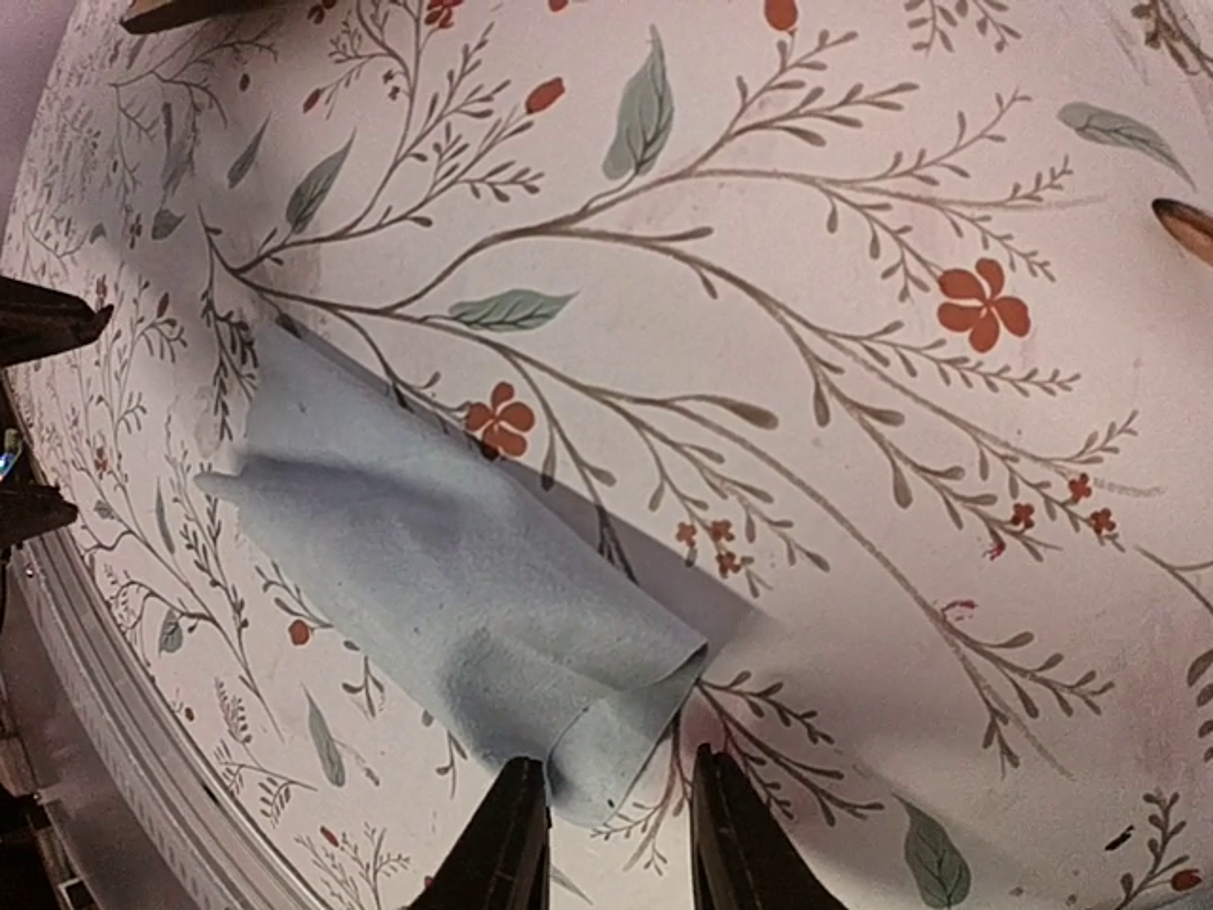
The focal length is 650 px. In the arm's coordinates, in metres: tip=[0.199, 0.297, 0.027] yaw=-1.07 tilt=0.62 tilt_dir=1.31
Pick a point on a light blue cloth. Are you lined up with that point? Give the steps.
Light blue cloth: at (465, 588)
Going straight down, the gripper lands at: (665, 734)
Error right in the image ≈ -0.035 m
Error up in the image ≈ 0.027 m
Image right, in the arm's axes = (cos(yaw), sin(yaw)) = (cos(-1.07), sin(-1.07)) = (0.480, -0.877)
Image up, in the arm's axes = (-sin(yaw), cos(yaw)) = (0.877, 0.480)
Move = error right × image right + error up × image up = -0.035 × (0.480, -0.877) + 0.027 × (0.877, 0.480) = (0.007, 0.044) m
Target = tip + move = (0.199, 0.297) + (0.007, 0.044) = (0.206, 0.341) m
Distance to move = √(0.007² + 0.044²) = 0.045 m
Lined up (within 0.02 m)? 0.045 ≥ 0.02, so no
